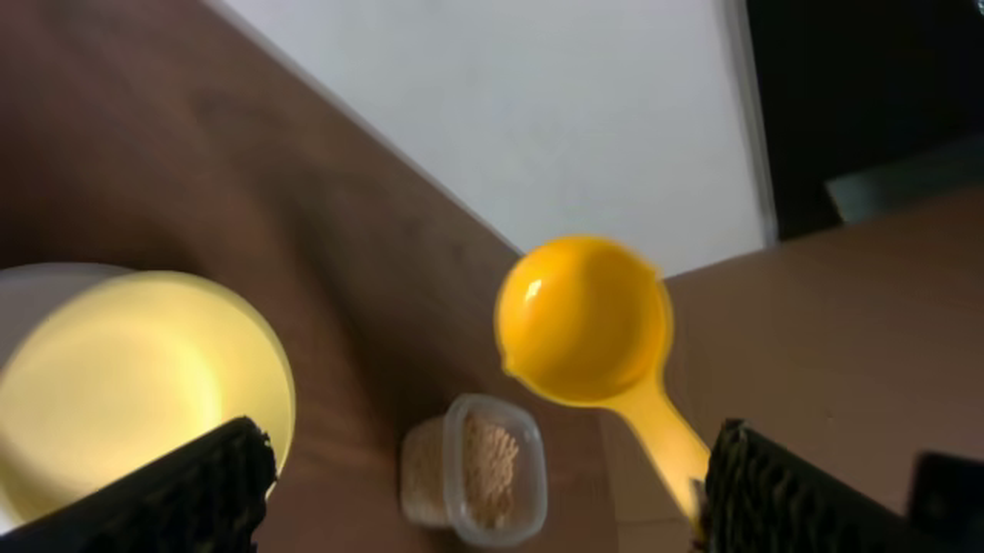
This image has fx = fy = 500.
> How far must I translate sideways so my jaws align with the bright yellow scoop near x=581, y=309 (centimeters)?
right: 3.5
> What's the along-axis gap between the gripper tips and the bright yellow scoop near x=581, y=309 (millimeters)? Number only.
107
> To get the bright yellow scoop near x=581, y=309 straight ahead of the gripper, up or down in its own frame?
down
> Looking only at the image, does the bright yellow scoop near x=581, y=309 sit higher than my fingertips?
yes
